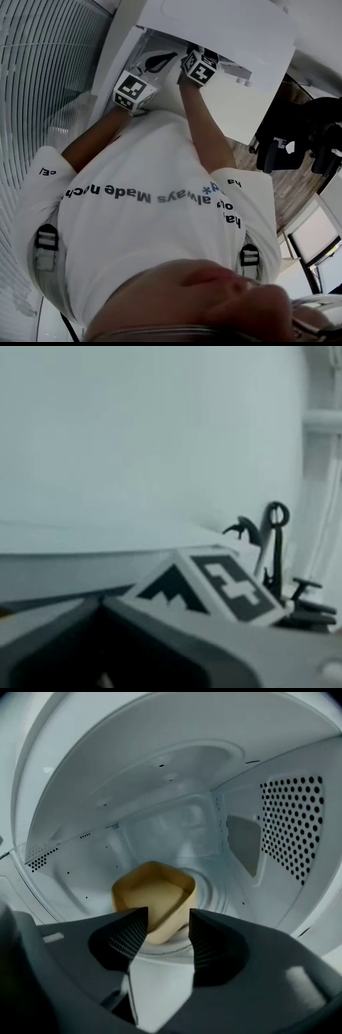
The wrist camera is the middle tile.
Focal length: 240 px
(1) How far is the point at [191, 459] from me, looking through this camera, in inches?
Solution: 33.8
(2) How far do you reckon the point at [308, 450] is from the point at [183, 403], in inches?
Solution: 104.7
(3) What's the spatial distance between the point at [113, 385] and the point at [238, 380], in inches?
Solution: 30.3
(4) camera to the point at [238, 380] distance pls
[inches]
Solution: 41.6
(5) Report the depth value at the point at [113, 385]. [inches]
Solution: 20.2
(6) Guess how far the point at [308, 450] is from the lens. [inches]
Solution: 112.3
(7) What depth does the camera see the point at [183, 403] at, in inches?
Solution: 29.6
